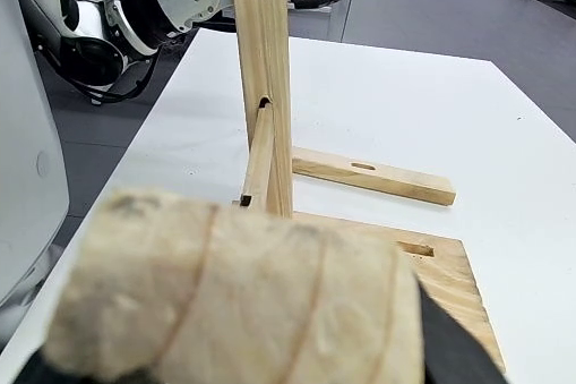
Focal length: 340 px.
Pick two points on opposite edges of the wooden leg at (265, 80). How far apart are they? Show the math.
Physical size ≈ 3.2 cm
Edges: (243, 82), (289, 79)
Apparent size = √((289 − 243)² + (82 − 79)²) = 46 px
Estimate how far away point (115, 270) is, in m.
0.062
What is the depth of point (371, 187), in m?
0.407
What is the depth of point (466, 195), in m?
0.416
